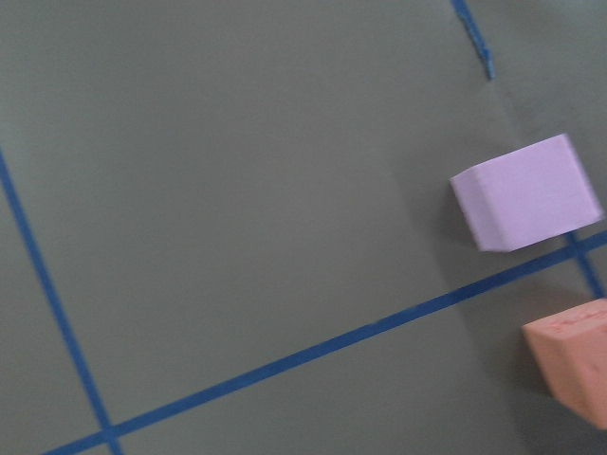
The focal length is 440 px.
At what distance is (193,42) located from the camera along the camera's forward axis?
0.357 meters

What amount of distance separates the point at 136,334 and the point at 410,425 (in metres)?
0.226

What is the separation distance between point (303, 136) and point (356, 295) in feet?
0.435

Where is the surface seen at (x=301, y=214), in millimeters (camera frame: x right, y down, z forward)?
(-2, -12, 348)

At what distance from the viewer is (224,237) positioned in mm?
351

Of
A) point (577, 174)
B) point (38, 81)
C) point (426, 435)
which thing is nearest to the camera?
point (577, 174)

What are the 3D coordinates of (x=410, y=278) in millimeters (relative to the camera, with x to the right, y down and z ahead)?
(83, 38, 342)

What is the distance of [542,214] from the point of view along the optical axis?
0.281m

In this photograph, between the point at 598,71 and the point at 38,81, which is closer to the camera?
the point at 598,71

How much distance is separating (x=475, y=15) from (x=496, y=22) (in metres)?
0.017

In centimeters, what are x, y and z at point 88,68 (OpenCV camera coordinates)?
(-17.7, -13.2, 36.1)

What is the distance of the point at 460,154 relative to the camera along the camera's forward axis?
0.343m

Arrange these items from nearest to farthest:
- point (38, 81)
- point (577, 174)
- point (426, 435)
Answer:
point (577, 174)
point (426, 435)
point (38, 81)

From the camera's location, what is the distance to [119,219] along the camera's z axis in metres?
0.356

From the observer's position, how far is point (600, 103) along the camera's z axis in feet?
1.112

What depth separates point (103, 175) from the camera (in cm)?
35.8

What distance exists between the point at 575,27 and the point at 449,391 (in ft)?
0.983

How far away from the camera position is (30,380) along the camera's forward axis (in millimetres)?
357

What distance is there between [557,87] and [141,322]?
376 mm

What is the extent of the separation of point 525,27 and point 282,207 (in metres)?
0.238

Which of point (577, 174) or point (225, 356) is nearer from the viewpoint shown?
point (577, 174)

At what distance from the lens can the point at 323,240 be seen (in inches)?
13.65
